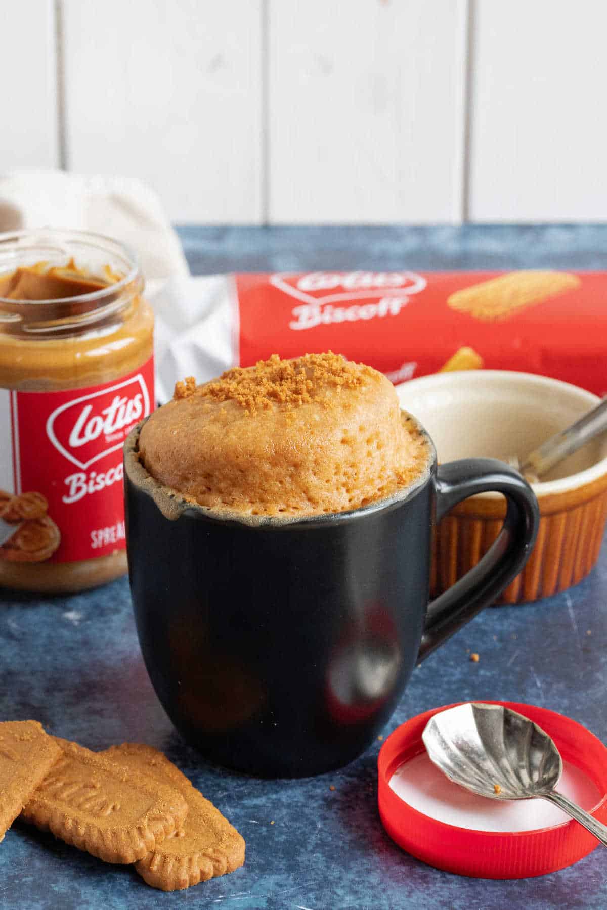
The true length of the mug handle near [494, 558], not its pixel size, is 2.6in.
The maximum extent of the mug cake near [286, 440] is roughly 3.2in.
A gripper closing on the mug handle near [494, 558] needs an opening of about 1.2in.
